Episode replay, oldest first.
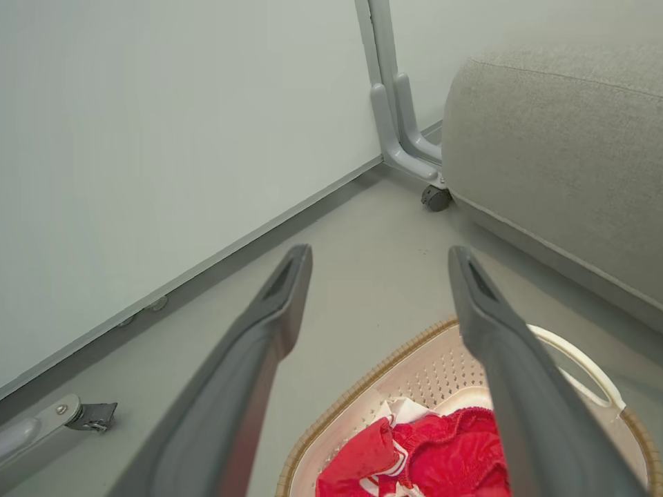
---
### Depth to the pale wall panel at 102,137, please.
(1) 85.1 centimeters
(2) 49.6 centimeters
2

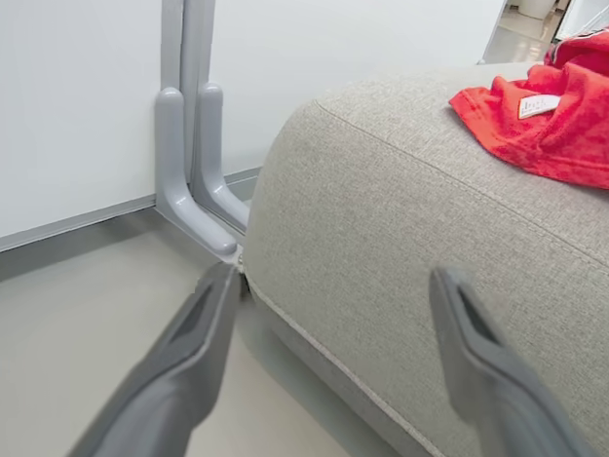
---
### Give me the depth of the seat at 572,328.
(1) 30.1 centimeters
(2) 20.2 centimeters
1

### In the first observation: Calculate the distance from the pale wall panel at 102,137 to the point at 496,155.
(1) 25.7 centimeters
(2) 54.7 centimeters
2

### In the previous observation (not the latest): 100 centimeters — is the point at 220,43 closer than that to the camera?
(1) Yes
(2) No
1

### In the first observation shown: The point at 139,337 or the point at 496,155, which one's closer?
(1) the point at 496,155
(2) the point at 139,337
1

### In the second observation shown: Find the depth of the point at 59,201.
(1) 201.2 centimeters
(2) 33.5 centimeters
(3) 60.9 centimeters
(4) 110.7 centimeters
3

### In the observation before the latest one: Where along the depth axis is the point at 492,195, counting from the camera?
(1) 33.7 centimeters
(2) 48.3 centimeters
2

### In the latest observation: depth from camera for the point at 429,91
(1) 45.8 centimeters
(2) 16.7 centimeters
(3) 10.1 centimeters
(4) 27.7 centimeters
1

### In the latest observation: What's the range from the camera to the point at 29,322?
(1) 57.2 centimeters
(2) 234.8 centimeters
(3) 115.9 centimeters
1

